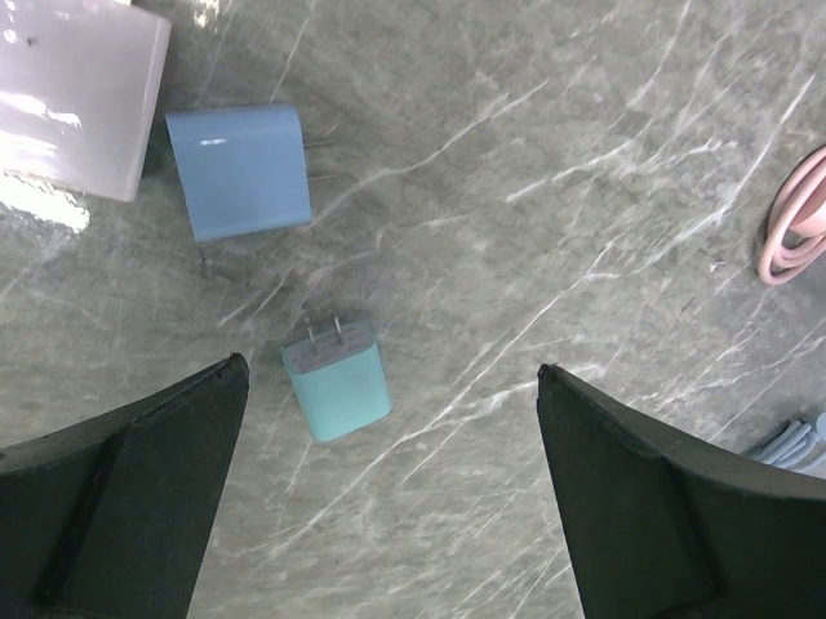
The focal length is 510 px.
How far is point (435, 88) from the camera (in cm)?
21.3
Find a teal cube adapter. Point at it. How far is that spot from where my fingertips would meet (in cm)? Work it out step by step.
Where the fingertips would meet: pixel (391, 373), depth ≈ 14.9 cm
Teal cube adapter: pixel (333, 366), depth ≈ 22.2 cm
Ahead = object depth − fingertip depth = 22.2 − 14.9 = 7.3 cm
Right of the fingertips ≈ -2.8 cm
Down from the fingertips ≈ 0.6 cm
Distance = √(ahead² + right² + down²) = √(7.3² + (-2.8)² + 0.6²) = 7.8 cm
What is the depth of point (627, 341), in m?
0.352
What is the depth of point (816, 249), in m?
0.390
